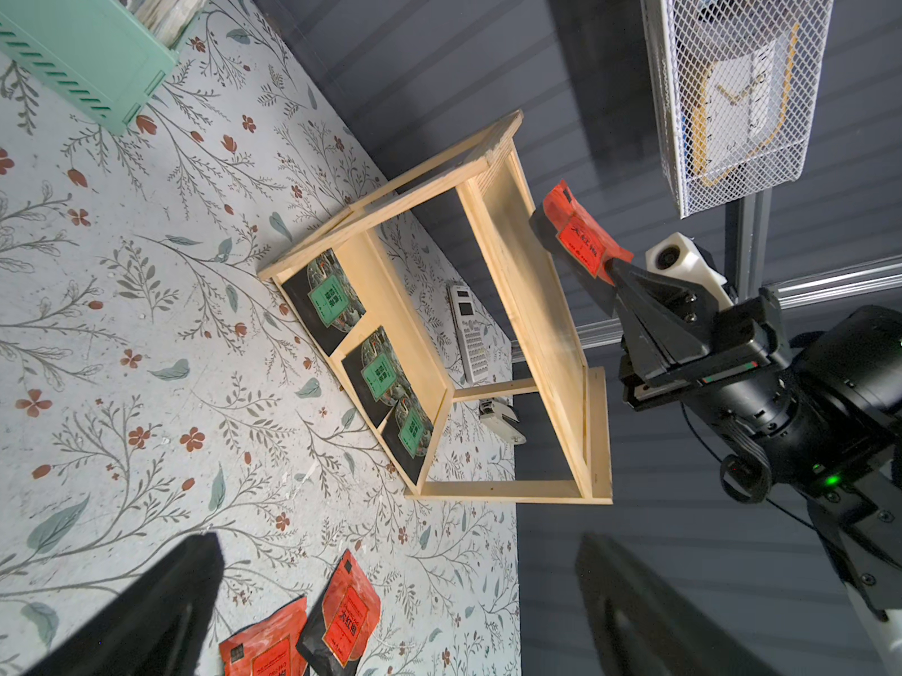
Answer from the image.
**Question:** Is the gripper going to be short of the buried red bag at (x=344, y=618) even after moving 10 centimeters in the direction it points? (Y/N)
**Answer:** Y

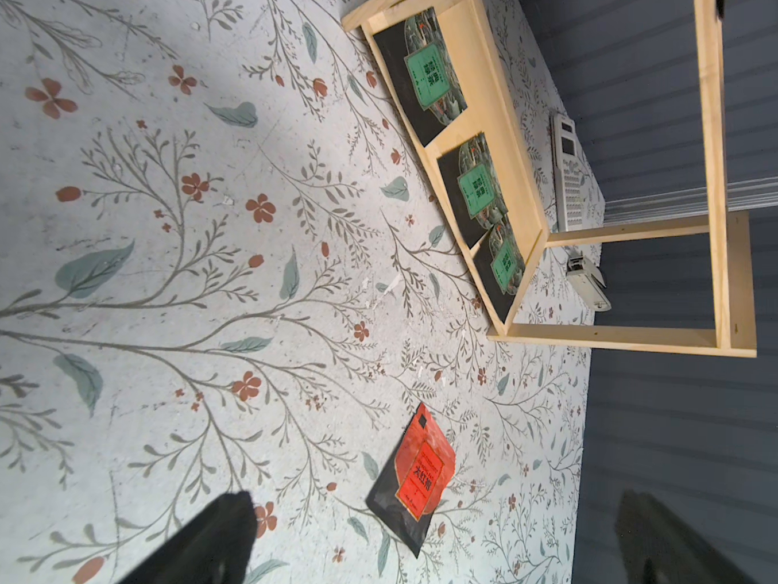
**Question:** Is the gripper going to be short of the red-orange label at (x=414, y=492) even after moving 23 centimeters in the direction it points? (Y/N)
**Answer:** N

